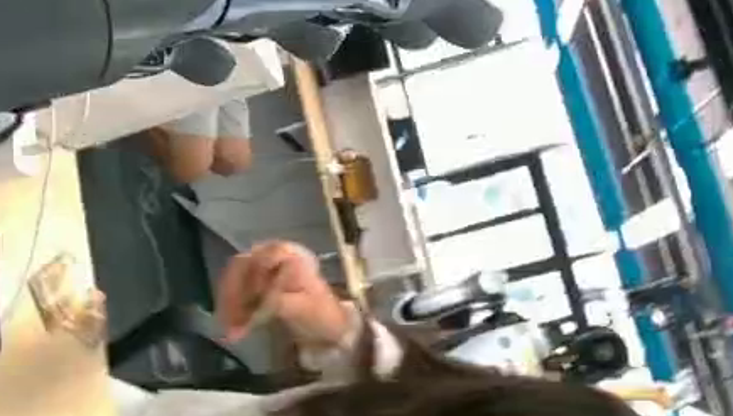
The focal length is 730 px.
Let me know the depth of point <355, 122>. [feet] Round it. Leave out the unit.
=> 10
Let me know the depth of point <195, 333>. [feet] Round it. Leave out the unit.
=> 4
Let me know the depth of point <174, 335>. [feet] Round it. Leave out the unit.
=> 4
